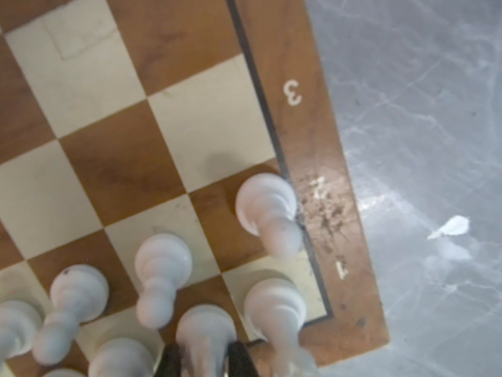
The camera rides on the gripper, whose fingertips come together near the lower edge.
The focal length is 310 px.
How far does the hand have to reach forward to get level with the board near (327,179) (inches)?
0.6 inches
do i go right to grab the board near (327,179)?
Yes
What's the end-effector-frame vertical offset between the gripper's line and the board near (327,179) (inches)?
Up: 2.0 inches
